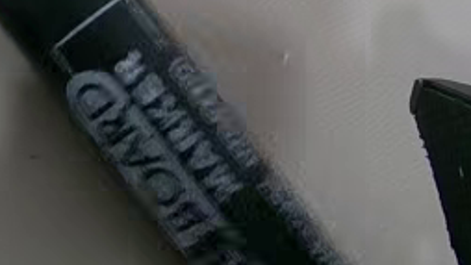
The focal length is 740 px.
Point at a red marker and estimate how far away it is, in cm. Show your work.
Location: (206, 212)
Edges: (181, 257), (281, 179)
Apparent span = √((281 - 181)² + (257 - 179)²) = 127 px
Real span ≈ 1.7 cm
Distance from the camera = focal length × real span / apparent span = 740 × 1.7 / 127 = 9.9 cm
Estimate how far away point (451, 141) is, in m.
0.093
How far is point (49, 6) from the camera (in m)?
0.098
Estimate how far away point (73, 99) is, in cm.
9.9
